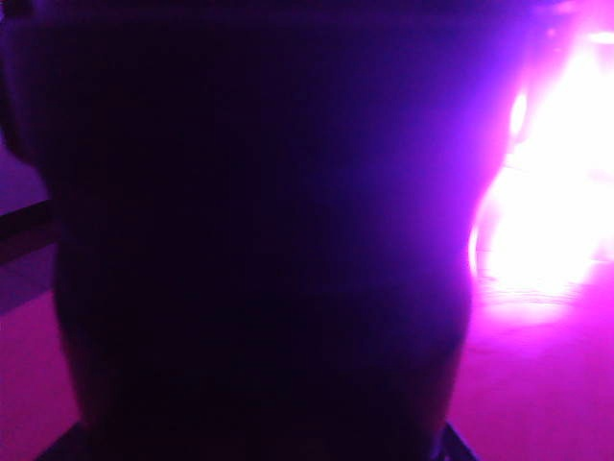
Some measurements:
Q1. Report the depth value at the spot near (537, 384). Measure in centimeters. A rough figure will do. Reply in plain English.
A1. Somewhere near 51 centimetres.

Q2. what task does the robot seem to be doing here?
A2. I can't tell the task for sure, since a dark object right up against the camera blocks most of the view.

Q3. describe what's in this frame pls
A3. A large, dark, out-of-focus object fills most of the view, with a pinkish-purple surface behind it and a very bright glare on one side.

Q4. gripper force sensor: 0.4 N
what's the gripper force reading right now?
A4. The gripper force reads 0.4 N.

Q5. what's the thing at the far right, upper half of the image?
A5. It's an overexposed patch of white and pink light.

